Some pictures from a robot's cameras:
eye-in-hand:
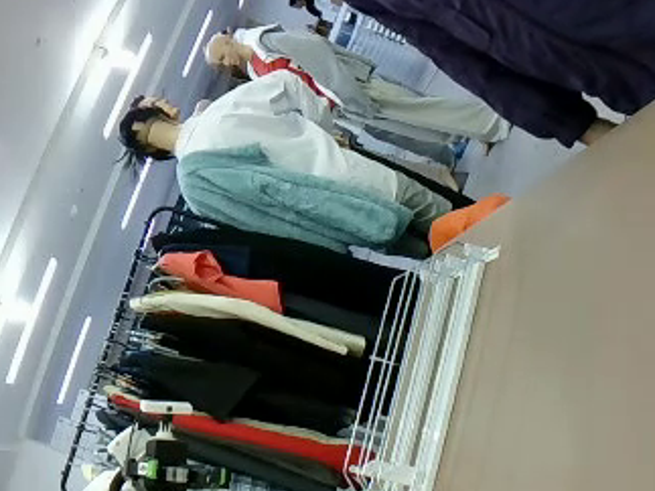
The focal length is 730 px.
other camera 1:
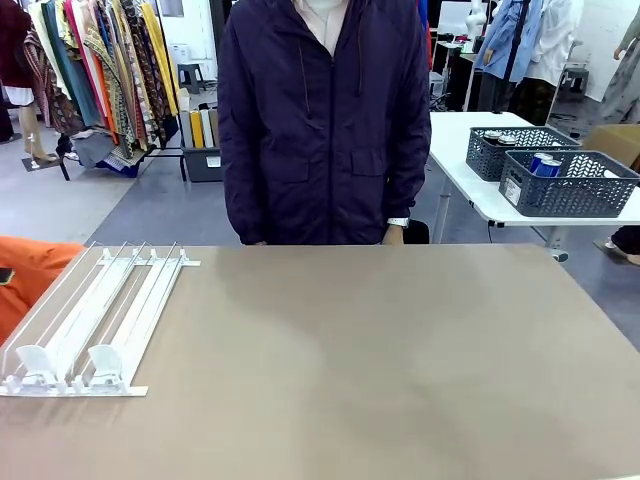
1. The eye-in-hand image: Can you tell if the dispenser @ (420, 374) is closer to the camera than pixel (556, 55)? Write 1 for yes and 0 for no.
0
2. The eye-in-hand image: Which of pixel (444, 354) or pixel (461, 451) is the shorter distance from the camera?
pixel (461, 451)
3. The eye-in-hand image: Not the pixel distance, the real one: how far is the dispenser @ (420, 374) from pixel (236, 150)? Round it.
50 in
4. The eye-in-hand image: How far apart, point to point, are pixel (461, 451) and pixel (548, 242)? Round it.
11 in
